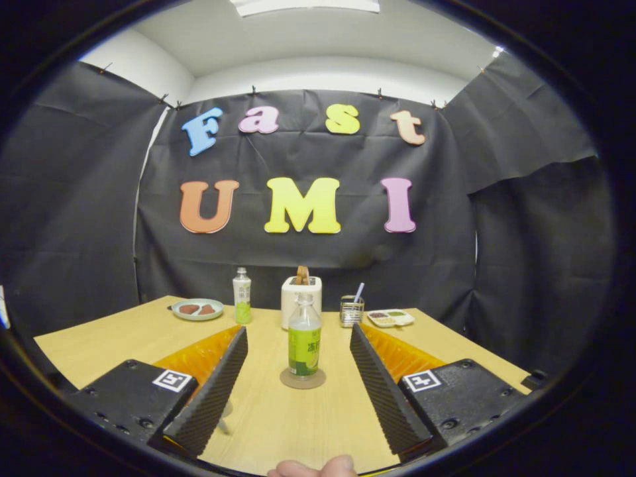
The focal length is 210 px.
Question: Let me know whether the bottle @ (305, 344) is farther from the camera than 8 inches. True or false?
Answer: True.

Question: At what distance from the camera does the spot at pixel (403, 195) appear? I need it in inches. Number only.
Answer: 36.2

Question: Which has the larger distance to the camera, the spot at pixel (390, 219) or the round coaster @ (303, 384)?
Answer: spot at pixel (390, 219)

Question: Which one is more distant from the lens: the spot at pixel (445, 249) or the spot at pixel (340, 324)?
Answer: spot at pixel (445, 249)

Question: Work out how far the spot at pixel (462, 140) is from the camera's viewpoint. I need it in inches. Number only.
Answer: 31.6

